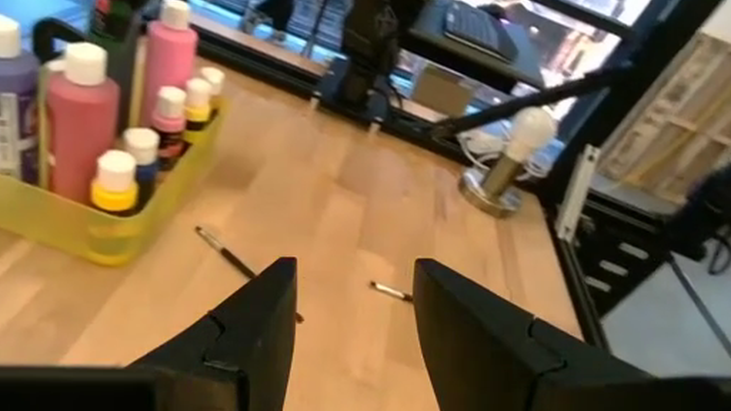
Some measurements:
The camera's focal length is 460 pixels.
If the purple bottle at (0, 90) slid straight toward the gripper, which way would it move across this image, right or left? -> right
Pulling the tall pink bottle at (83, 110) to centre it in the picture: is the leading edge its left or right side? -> right
